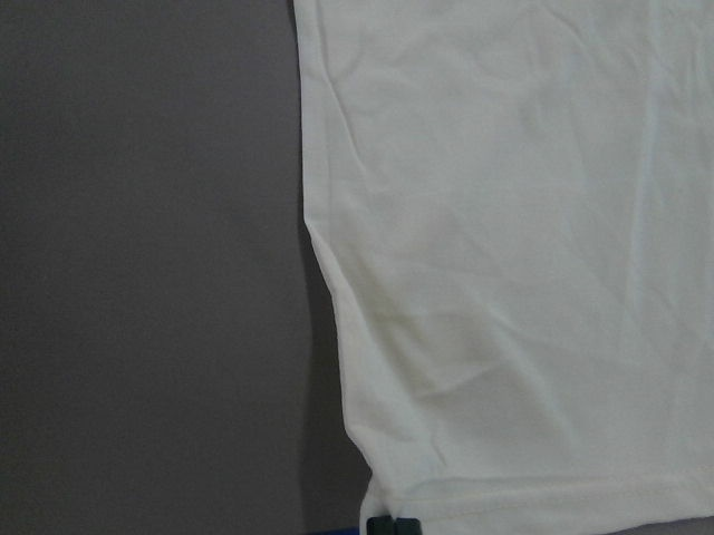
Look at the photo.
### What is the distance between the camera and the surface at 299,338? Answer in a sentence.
From the lens, the surface at 299,338 is about 19.6 centimetres away.

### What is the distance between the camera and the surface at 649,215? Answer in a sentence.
From the lens, the surface at 649,215 is about 22.5 centimetres away.

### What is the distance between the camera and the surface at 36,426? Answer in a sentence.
From the lens, the surface at 36,426 is about 17.9 centimetres away.

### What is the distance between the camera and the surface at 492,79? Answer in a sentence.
From the lens, the surface at 492,79 is about 21.4 centimetres away.

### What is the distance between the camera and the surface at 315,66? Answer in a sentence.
From the lens, the surface at 315,66 is about 20.3 centimetres away.

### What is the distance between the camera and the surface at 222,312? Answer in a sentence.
From the lens, the surface at 222,312 is about 19.2 centimetres away.

